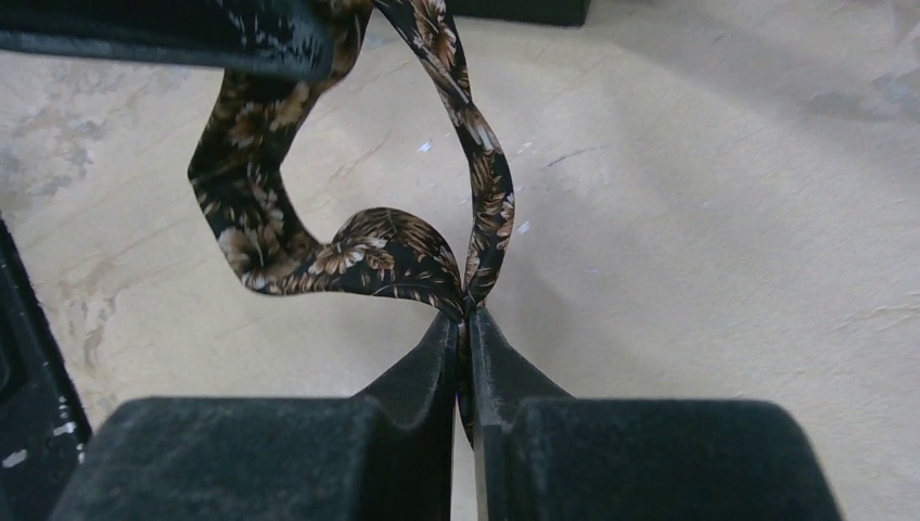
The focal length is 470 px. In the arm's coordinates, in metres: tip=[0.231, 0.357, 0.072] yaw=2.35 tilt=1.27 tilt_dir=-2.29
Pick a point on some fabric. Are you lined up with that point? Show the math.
Fabric: pixel (387, 255)
Going straight down, the gripper lands at: (463, 316)
Gap right in the picture ≈ -0.018 m
Gap up in the picture ≈ 0.015 m
Picture right, in the arm's axes = (cos(yaw), sin(yaw)) = (cos(2.35), sin(2.35)) = (-0.703, 0.711)
Picture up, in the arm's axes = (-sin(yaw), cos(yaw)) = (-0.711, -0.703)
Move = gap right * picture right + gap up * picture up = -0.018 * (-0.703, 0.711) + 0.015 * (-0.711, -0.703) = (0.002, -0.023) m
New position = tip + move = (0.231, 0.357) + (0.002, -0.023) = (0.233, 0.334) m
Length of the move = sqrt(0.002^2 + (-0.023)^2) = 0.023 m
Lined up (within 0.02 m)? 0.023 >= 0.02, so no
